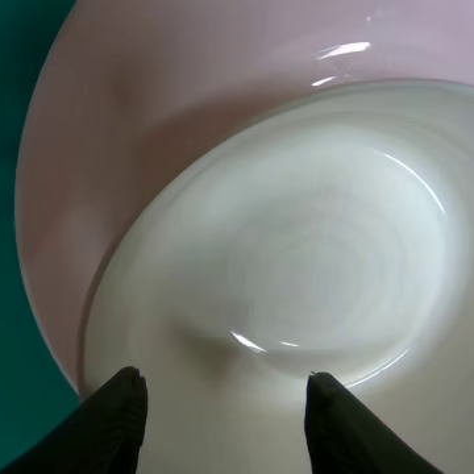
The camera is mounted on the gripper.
1. How far is the round pale plate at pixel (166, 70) displaced vertically from the end effector's aim, in the end effector frame?
6.3 cm up
2. Range to the round pale plate?
approximately 10.5 cm
3. How much should the hand move in the plane at right angles to the fingers to point right at the white bowl at pixel (391, 245)?
5.0 cm right, then 1.4 cm up
4. How far does the hand have to reach forward to get level with the white bowl at pixel (391, 245)?
approximately 4.2 cm
5. Say whether the round pale plate is left of the gripper.
yes
